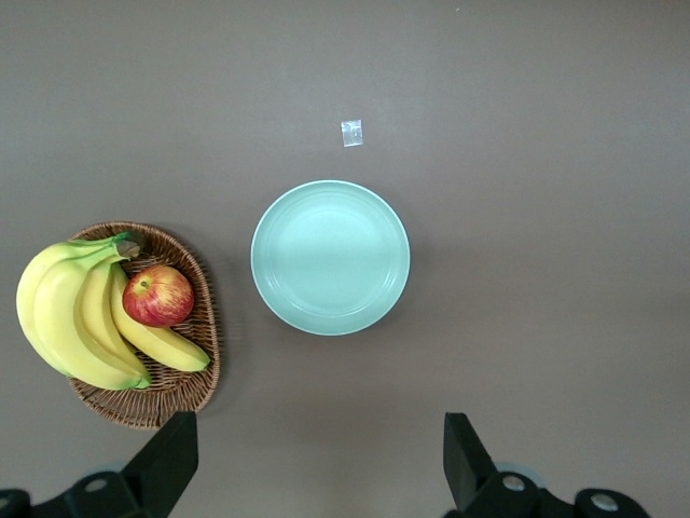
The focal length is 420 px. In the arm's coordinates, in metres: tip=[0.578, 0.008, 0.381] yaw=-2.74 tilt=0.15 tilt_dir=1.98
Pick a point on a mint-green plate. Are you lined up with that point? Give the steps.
Mint-green plate: pixel (329, 245)
Going straight down, the gripper lands at: (339, 242)
Error right in the image ≈ -0.013 m
Error up in the image ≈ -0.003 m
Image right, in the arm's axes = (cos(yaw), sin(yaw)) = (cos(-2.74), sin(-2.74)) = (-0.920, -0.391)
Image up, in the arm's axes = (-sin(yaw), cos(yaw)) = (0.391, -0.920)
Move = error right × image right + error up × image up = -0.013 × (-0.920, -0.391) + (-0.003) × (0.391, -0.920) = (0.011, 0.008) m
New position = tip + move = (0.578, 0.008) + (0.011, 0.008) = (0.589, 0.016) m
Length of the move = √(0.011² + 0.008²) = 0.014 m
Lined up (within 0.02 m)? 0.014 < 0.02, so yes
